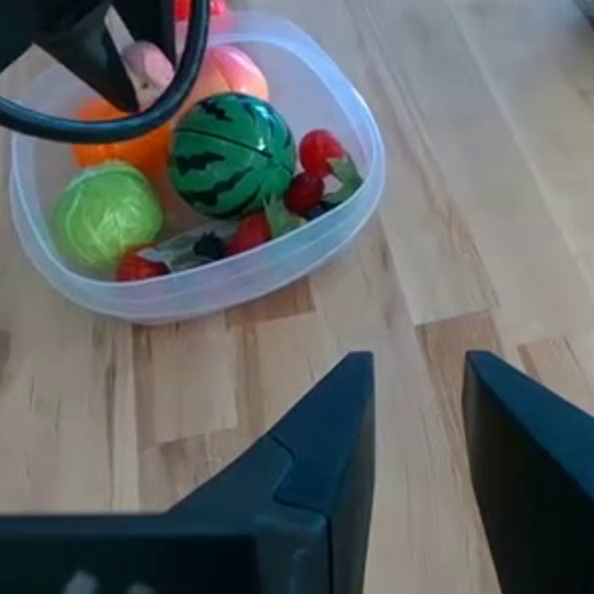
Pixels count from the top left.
**Which side of the frame should the arm head for if it wants to touch the pale green ball at 105,205: right or left?**
Left

**Would the pale green ball at 105,205 have to move rightward in the image to sit directly above or below the striped green melon at 235,143?**
Yes

